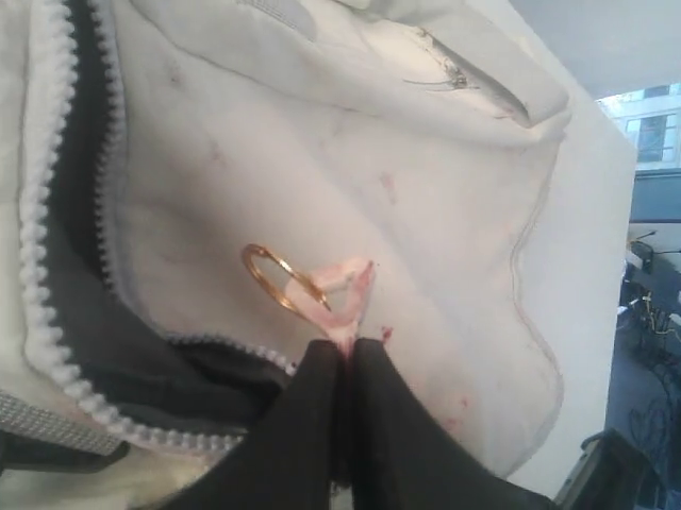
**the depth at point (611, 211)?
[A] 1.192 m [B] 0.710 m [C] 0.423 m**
[B] 0.710 m

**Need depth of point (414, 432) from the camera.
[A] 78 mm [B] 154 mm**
[A] 78 mm

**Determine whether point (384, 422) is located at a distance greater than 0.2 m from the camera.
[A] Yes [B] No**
[B] No

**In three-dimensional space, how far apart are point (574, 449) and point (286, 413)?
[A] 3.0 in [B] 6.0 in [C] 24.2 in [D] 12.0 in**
[C] 24.2 in

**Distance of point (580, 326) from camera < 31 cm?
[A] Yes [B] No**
[B] No

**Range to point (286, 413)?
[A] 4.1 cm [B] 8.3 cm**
[B] 8.3 cm

